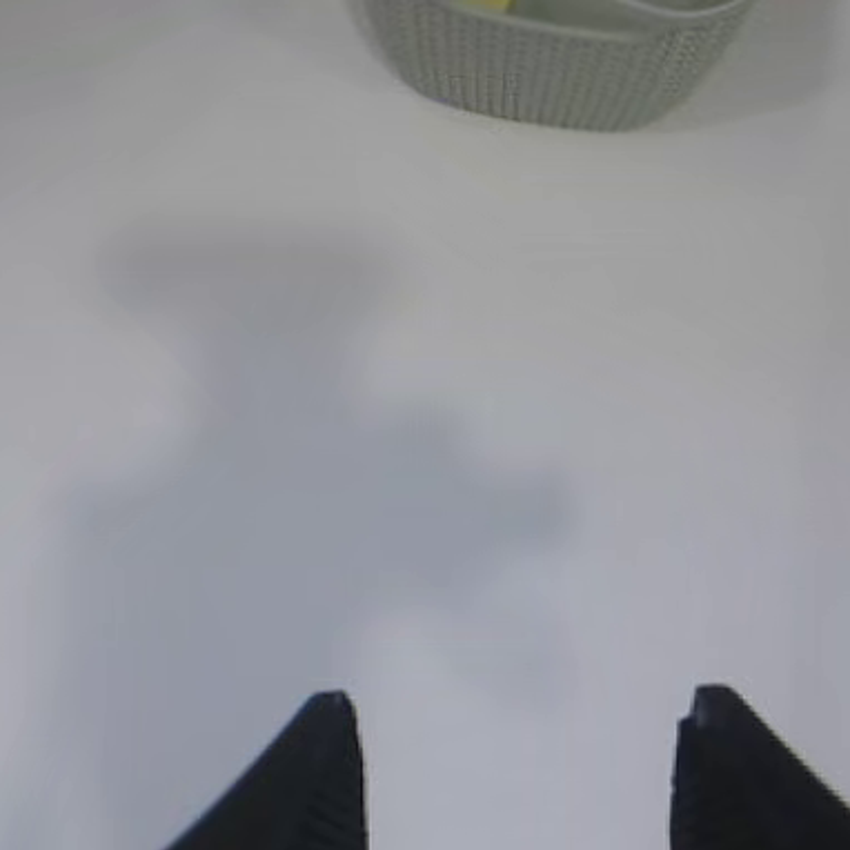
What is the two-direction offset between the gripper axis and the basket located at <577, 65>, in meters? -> Right 0.028 m, up 0.050 m
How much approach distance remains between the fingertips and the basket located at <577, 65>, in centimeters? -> 31.5 cm
